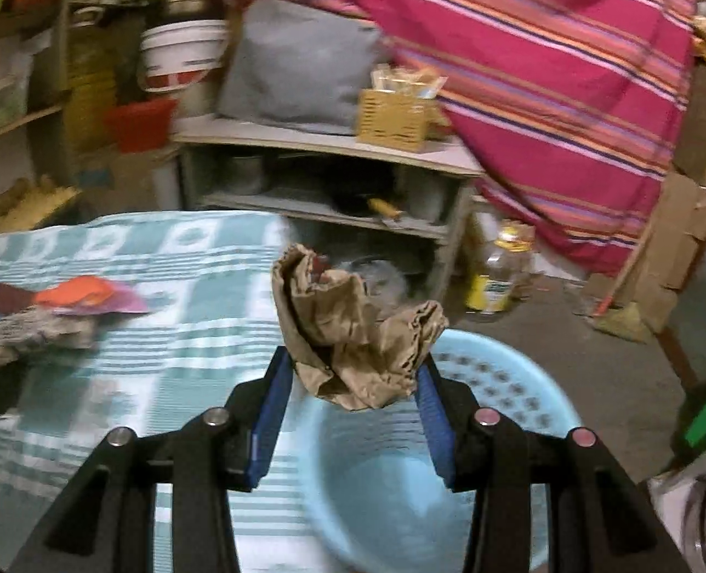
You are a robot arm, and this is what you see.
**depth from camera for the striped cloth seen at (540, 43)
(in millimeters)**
Approximately 738 millimeters.

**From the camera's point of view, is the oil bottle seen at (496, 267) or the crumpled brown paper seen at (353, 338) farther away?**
The oil bottle.

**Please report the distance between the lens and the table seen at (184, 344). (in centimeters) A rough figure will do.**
Approximately 31 centimeters.

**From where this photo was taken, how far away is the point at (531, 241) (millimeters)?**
Approximately 1072 millimeters.

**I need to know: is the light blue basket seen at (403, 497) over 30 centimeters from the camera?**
Yes.

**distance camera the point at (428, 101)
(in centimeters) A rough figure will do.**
Approximately 65 centimeters.

